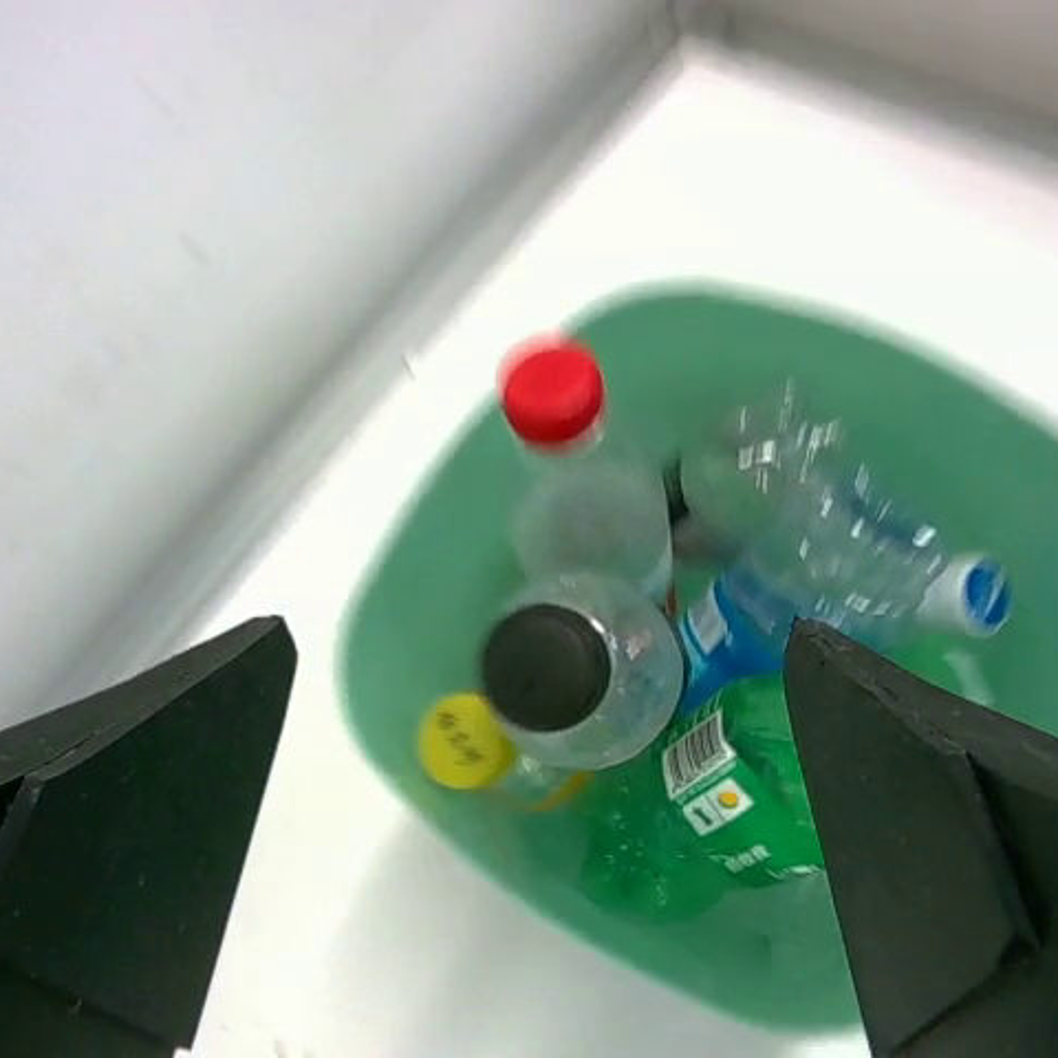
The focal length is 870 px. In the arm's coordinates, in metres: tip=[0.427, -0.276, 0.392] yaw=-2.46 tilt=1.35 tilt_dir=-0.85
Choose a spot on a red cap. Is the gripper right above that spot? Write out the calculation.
Red cap: at (552, 380)
Spot straight below the gripper: (637, 809)
Error right in the image ≈ -0.010 m
Error up in the image ≈ 0.111 m
Image right, in the arm's axes = (cos(yaw), sin(yaw)) = (cos(-2.46), sin(-2.46)) = (-0.777, -0.630)
Image up, in the arm's axes = (-sin(yaw), cos(yaw)) = (0.630, -0.777)
Move = error right × image right + error up × image up = -0.010 × (-0.777, -0.630) + 0.111 × (0.630, -0.777) = (0.078, -0.080) m
New position = tip + move = (0.427, -0.276) + (0.078, -0.080) = (0.505, -0.356) m
Distance to move = √(0.078² + (-0.080)²) = 0.112 m
Lined up (within 0.02 m)? 0.112 ≥ 0.02, so no
